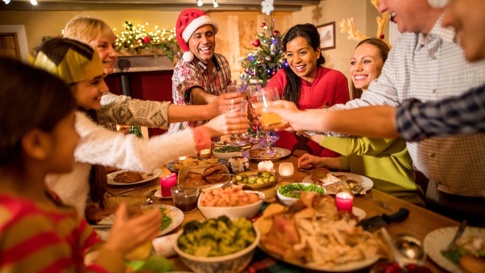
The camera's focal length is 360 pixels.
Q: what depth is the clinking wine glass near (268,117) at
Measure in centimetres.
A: approximately 119.8cm
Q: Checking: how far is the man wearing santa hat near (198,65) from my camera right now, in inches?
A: approximately 83.7in
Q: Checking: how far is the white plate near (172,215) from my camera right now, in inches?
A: approximately 42.2in
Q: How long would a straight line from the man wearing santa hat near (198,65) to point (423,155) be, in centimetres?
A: approximately 136.4cm
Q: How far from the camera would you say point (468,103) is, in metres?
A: approximately 0.761m
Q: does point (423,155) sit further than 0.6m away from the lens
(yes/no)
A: yes
